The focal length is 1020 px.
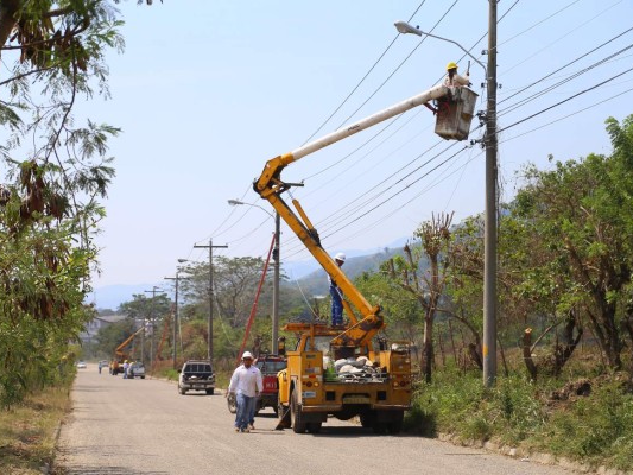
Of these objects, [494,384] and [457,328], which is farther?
[457,328]

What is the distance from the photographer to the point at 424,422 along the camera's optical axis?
2264cm

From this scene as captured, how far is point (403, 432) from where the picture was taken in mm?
23162

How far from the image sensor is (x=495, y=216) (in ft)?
69.6

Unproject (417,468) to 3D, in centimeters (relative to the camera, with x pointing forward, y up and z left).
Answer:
(1545, -350, -153)

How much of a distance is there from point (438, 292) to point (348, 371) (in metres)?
6.20

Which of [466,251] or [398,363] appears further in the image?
[466,251]

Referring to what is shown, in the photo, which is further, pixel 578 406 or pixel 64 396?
pixel 64 396

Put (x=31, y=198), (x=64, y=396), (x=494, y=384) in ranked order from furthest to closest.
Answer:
(x=64, y=396)
(x=494, y=384)
(x=31, y=198)

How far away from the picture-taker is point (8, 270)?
40.0ft

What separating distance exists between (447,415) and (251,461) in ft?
20.6

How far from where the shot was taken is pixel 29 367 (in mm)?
17088

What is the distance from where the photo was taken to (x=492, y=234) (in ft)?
69.2

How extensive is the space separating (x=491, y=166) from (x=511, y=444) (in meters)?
6.02

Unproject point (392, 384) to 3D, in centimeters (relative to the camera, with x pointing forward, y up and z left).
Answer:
(2269, -326, -169)

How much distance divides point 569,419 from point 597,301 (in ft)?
18.9

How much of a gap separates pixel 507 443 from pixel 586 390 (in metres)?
2.81

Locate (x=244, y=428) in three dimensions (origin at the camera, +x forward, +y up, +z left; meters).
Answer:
(23.51, -4.39, 1.67)

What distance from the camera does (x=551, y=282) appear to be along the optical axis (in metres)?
23.8

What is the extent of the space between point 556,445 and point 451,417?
205 inches

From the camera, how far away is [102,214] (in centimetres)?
1291

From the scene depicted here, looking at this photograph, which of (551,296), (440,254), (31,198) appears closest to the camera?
(31,198)

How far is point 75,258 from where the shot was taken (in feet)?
47.1
